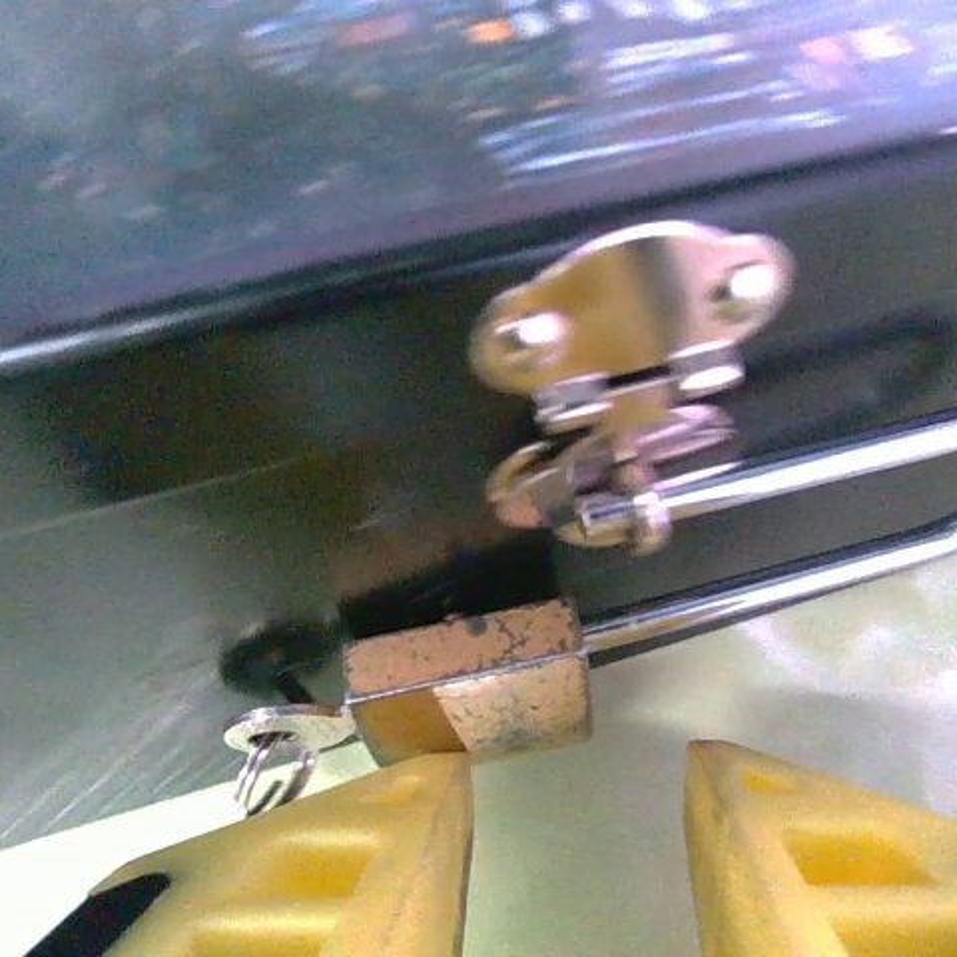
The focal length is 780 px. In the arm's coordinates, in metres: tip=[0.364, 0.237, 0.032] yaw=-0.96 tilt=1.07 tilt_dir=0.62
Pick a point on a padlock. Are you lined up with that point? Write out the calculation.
Padlock: pixel (469, 684)
Spot straight below the gripper: (580, 822)
Error right in the picture ~ -0.012 m
Error up in the picture ~ 0.006 m
Picture right, in the arm's axes = (cos(yaw), sin(yaw)) = (cos(-0.96), sin(-0.96)) = (0.574, -0.819)
Picture up, in the arm's axes = (-sin(yaw), cos(yaw)) = (0.819, 0.574)
Move = error right * picture right + error up * picture up = -0.012 * (0.574, -0.819) + 0.006 * (0.819, 0.574) = (-0.002, 0.013) m
New position = tip + move = (0.364, 0.237) + (-0.002, 0.013) = (0.362, 0.250) m
Length of the move = sqrt((-0.002)**2 + 0.013**2) = 0.013 m
Lined up (within 0.02 m)? 0.013 < 0.02, so yes
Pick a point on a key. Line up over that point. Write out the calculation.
Key: pixel (284, 740)
Spot straight below the gripper: (580, 822)
Error right in the picture ~ -0.038 m
Error up in the picture ~ 0.007 m
Picture right, in the arm's axes = (cos(yaw), sin(yaw)) = (cos(-0.96), sin(-0.96)) = (0.574, -0.819)
Picture up, in the arm's axes = (-sin(yaw), cos(yaw)) = (0.819, 0.574)
Move = error right * picture right + error up * picture up = -0.038 * (0.574, -0.819) + 0.007 * (0.819, 0.574) = (-0.016, 0.035) m
New position = tip + move = (0.364, 0.237) + (-0.016, 0.035) = (0.348, 0.272) m
Length of the move = sqrt((-0.016)**2 + 0.035**2) = 0.038 m
Lined up already (within 0.02 m)? 0.038 >= 0.02, so no
